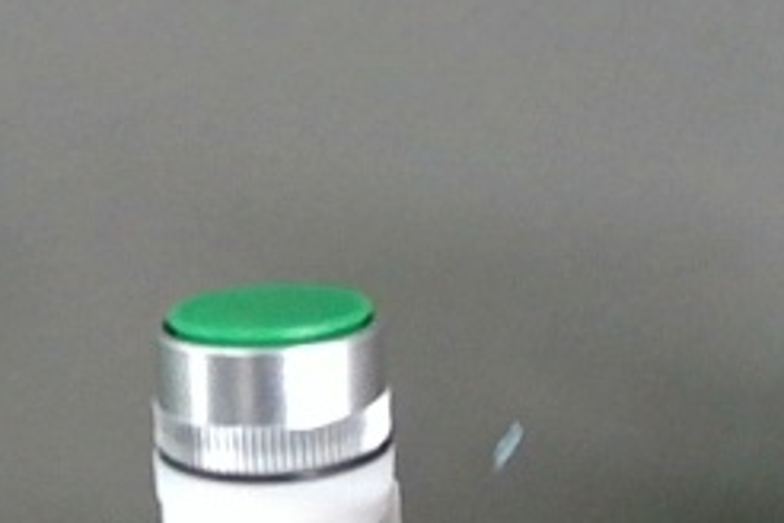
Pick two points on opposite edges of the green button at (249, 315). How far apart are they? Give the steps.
Real size ≈ 2.4 cm
Edges: (167, 315), (371, 315)
Apparent size = 371 - 167 = 204 px
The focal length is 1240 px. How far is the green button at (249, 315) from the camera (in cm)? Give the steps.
Depth = focal length · real size / apparent size = 1240 · 2.4 / 204 = 14.6 cm
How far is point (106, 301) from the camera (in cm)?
33.4
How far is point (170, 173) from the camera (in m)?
0.33
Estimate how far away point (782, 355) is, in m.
0.34
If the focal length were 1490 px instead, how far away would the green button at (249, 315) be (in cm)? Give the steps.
Depth = focal length · real size / apparent size = 1490 · 2.4 / 204 = 17.5 cm
